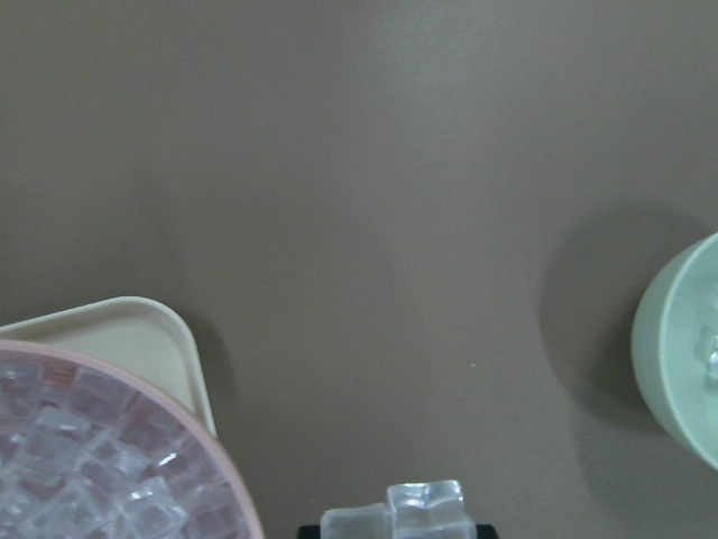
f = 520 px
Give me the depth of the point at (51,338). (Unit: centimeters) It's about 27.0 centimeters away.
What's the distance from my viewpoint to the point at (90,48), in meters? That's 0.288 meters.
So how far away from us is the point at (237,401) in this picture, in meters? 0.281 meters from the camera.
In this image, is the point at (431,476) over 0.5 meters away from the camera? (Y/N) N
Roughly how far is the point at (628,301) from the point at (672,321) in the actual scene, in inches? Straight line: 1.1 inches.
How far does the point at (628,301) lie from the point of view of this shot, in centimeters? Estimated at 31.6 centimeters.
